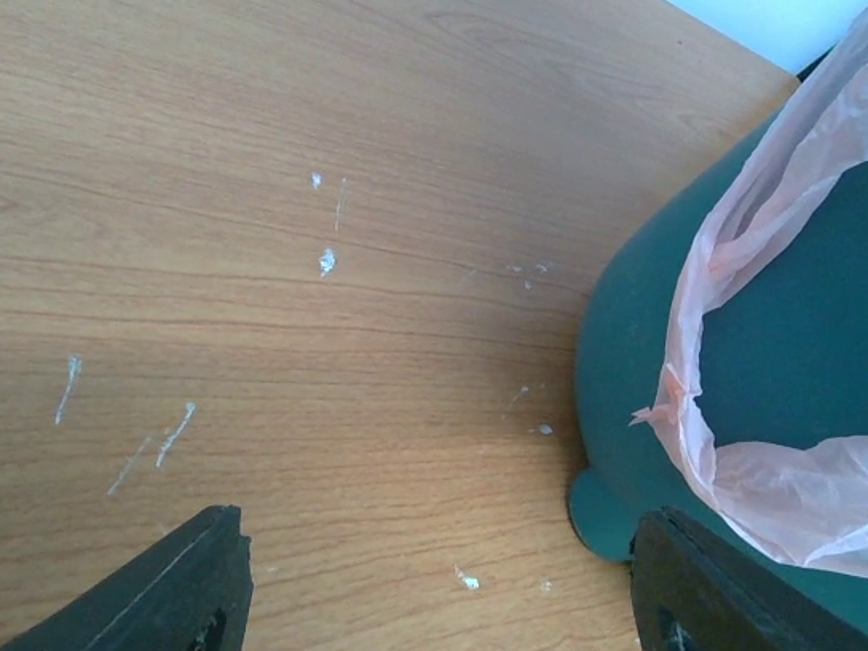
The left/right displacement of the bag located at 856,503 relative to the tool tip is 9.0 centimeters right.
Looking down the gripper's axis, the fingertips are behind the bag located at 856,503 by 3.5 centimeters.
